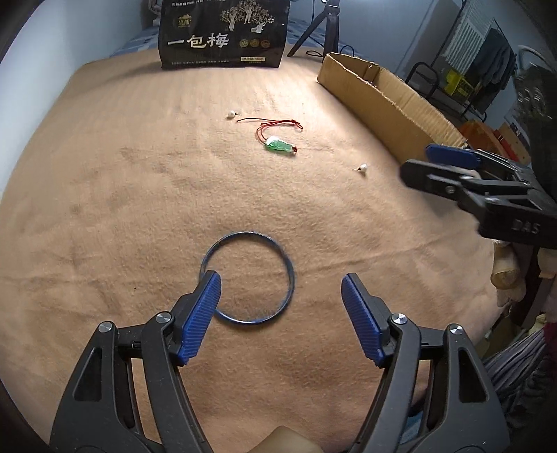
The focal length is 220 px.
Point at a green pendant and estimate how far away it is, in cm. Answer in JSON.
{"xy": [273, 144], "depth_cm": 21.7}
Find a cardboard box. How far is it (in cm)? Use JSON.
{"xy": [399, 117], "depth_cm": 22.0}
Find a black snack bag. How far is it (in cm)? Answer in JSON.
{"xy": [192, 44], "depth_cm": 26.4}
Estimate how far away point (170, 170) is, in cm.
18.1
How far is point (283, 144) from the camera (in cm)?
22.1
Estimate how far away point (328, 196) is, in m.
0.201
